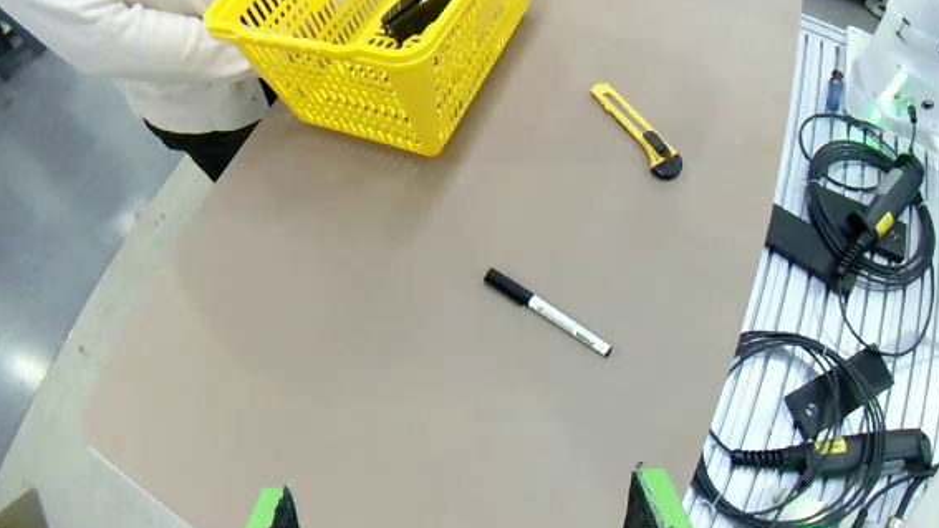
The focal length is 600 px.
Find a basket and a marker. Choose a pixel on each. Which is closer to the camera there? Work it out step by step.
Basket: at (302, 12), depth ≈ 62.1 cm
Marker: at (504, 285), depth ≈ 55.5 cm
Comparison: 55.5 < 62.1
Answer: marker
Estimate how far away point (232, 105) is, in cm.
79.2
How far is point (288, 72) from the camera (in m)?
0.544
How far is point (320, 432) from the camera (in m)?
0.537
